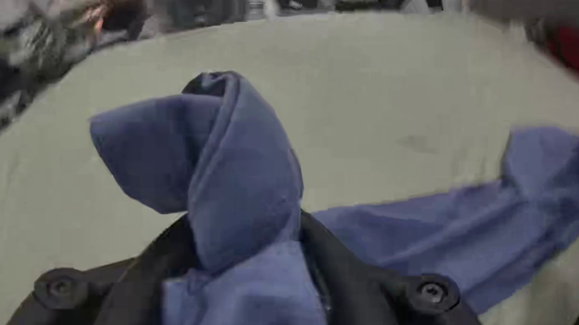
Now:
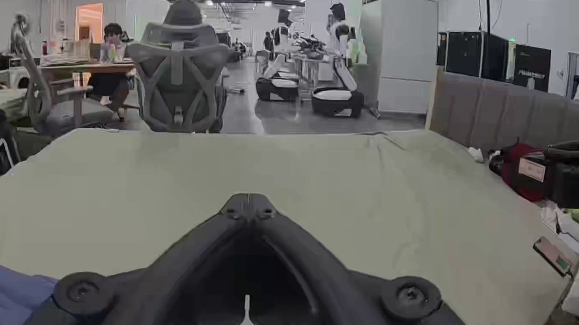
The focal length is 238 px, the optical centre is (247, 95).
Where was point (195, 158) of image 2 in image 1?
[229, 42]
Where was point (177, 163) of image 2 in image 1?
[209, 49]
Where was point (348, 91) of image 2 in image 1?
out of view
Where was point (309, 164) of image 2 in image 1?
[355, 35]
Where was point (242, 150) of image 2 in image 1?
[279, 30]
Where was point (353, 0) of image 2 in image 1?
out of view
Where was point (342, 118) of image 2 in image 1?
hidden
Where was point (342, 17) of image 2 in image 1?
out of view
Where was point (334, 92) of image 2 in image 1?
out of view
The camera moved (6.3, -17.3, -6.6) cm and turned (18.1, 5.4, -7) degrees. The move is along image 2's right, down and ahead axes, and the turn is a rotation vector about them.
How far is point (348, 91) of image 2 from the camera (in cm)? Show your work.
In image 1: out of view, so can't triangulate
Depth by eye ≈ 303.3 cm
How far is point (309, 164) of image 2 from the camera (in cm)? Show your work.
In image 1: (355, 35)
Lens distortion: too large to triangulate
Depth by eye ≈ 81.7 cm
